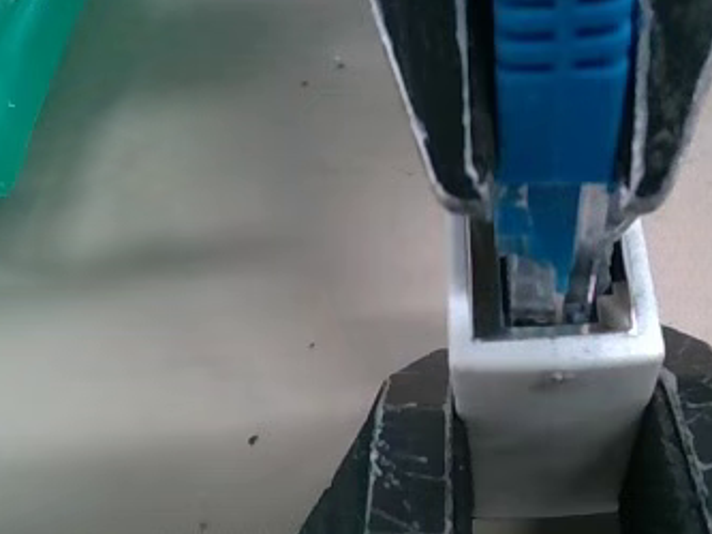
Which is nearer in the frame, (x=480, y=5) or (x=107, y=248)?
(x=480, y=5)

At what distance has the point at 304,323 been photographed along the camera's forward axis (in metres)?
0.11

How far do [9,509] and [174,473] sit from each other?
2.1 centimetres

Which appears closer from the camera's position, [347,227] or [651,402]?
[651,402]

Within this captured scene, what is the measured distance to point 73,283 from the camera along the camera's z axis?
0.12 metres

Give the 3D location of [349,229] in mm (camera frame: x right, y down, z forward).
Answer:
(-1, -5, 121)

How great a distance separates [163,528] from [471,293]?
0.05 m

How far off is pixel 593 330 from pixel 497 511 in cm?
2.7

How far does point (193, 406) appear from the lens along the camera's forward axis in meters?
0.11

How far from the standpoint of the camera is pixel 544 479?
8.1cm

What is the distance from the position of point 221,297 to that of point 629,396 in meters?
0.06

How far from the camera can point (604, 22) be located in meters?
0.05

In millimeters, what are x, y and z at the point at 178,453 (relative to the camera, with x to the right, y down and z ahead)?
(-22, 23, 106)

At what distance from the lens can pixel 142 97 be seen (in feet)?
0.48

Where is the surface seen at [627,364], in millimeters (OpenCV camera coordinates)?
(23, 8, 68)

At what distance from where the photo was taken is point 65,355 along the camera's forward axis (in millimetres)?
118

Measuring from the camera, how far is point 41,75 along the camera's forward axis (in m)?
0.13

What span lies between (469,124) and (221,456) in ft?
0.20

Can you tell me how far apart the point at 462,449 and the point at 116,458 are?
0.05 meters

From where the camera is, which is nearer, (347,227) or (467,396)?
(467,396)

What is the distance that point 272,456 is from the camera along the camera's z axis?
103mm
